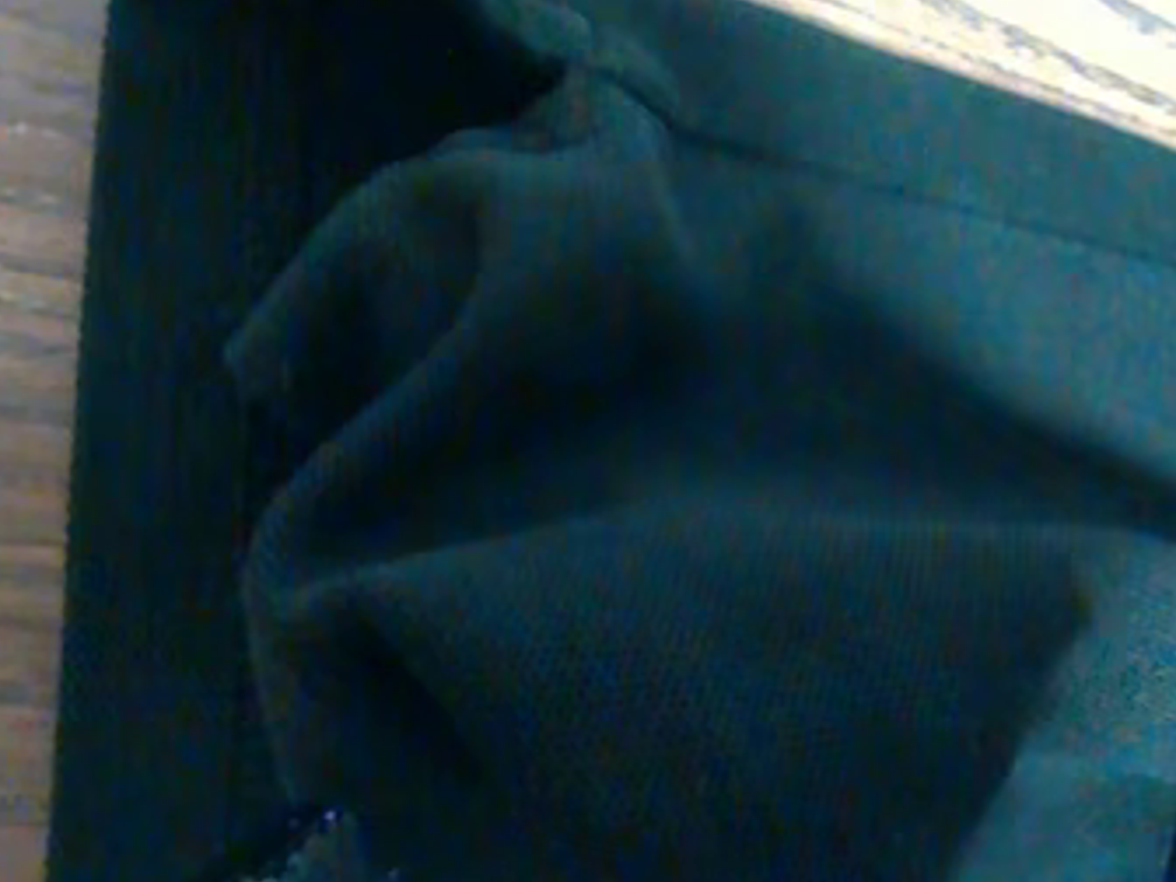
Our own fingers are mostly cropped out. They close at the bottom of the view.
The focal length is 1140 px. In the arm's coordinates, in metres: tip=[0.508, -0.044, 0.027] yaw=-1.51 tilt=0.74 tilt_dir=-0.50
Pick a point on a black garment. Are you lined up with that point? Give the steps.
Black garment: at (862, 484)
Where the gripper would land if lowered vertically: (693, 841)
Error right in the image ≈ 0.032 m
Error up in the image ≈ 0.037 m
Image right, in the arm's axes = (cos(yaw), sin(yaw)) = (cos(-1.51), sin(-1.51)) = (0.061, -0.998)
Image up, in the arm's axes = (-sin(yaw), cos(yaw)) = (0.998, 0.061)
Move = error right × image right + error up × image up = 0.032 × (0.061, -0.998) + 0.037 × (0.998, 0.061) = (0.039, -0.030) m
New position = tip + move = (0.508, -0.044) + (0.039, -0.030) = (0.547, -0.074) m
Distance to move = √(0.039² + (-0.030)²) = 0.049 m
Lined up (within 0.02 m)? 0.049 ≥ 0.02, so no
